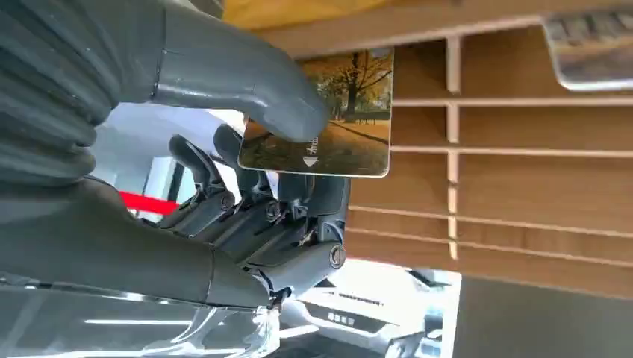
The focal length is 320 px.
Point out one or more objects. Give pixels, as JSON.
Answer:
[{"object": "card", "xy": [346, 112]}]

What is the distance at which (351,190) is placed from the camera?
0.20 metres
